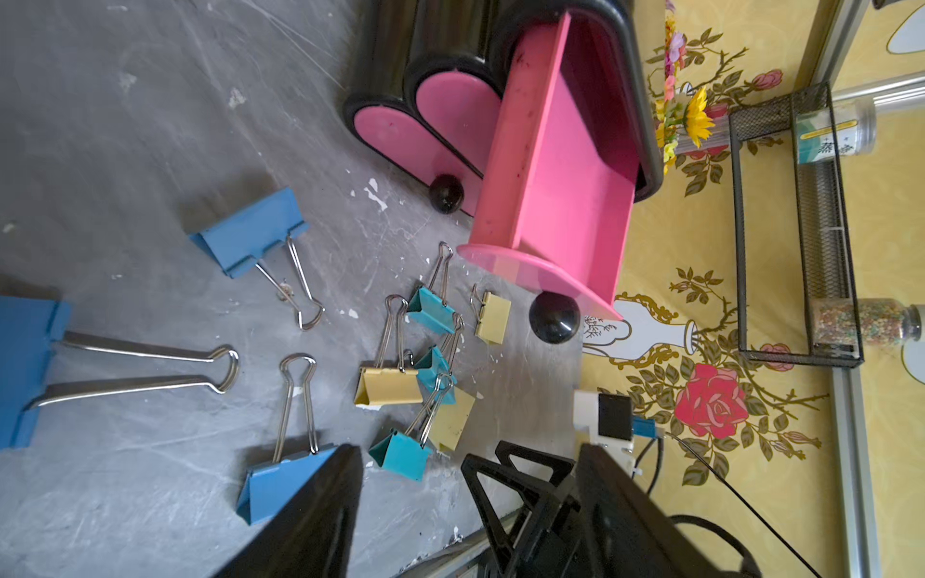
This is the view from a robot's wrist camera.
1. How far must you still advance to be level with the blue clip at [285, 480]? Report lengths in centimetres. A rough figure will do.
5 cm
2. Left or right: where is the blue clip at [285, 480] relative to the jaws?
left
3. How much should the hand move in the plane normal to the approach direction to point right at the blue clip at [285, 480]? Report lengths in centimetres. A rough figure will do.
left by 10 cm; down by 9 cm
